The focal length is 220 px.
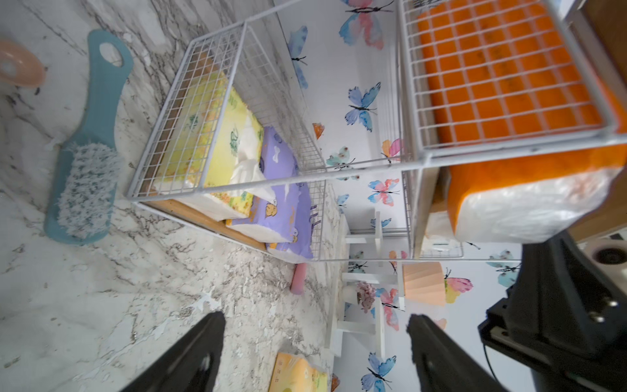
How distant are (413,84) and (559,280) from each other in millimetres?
144

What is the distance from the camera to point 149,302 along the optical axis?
206 millimetres

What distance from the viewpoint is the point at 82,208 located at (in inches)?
6.27

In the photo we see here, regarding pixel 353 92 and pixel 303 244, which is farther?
pixel 353 92

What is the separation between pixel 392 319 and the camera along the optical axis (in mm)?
807

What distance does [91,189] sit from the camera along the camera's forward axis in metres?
0.163

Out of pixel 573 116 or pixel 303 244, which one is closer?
pixel 573 116

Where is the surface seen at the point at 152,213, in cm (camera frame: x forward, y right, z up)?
(21.4, -15.9, -1.2)

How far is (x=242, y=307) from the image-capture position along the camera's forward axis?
0.327 meters

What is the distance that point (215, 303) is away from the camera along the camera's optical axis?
0.918 feet

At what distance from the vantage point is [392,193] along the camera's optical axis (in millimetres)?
859

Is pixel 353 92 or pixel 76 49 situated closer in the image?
pixel 76 49

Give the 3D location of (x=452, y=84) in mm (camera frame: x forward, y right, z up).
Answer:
(132, 82, 65)

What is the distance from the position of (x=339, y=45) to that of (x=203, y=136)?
0.495 m

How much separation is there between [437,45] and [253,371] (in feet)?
1.423

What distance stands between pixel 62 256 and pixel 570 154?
1.042 feet

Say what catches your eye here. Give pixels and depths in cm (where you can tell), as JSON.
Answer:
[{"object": "teal brush", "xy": [88, 152], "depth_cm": 16.1}, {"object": "purple pack", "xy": [281, 203], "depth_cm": 30.5}, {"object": "yellow pack", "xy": [224, 136]}]

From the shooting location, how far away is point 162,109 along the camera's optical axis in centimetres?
22.4
